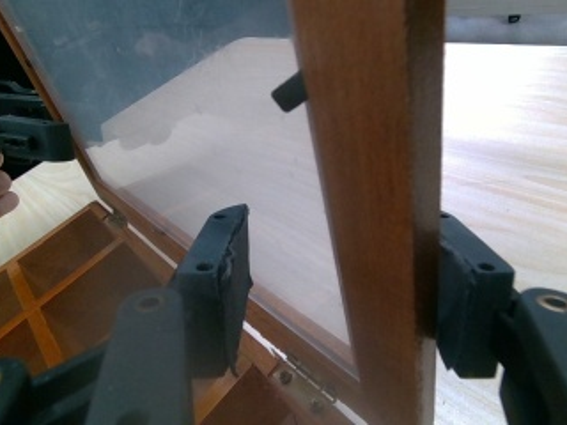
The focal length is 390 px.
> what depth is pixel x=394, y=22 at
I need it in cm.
4.7 centimeters
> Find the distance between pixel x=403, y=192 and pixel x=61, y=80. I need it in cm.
22.2 centimeters
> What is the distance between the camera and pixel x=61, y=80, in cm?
21.6 centimeters
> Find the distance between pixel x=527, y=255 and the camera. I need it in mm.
198 millimeters
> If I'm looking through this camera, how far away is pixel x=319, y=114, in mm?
64 millimeters
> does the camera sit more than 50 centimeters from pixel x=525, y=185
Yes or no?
No
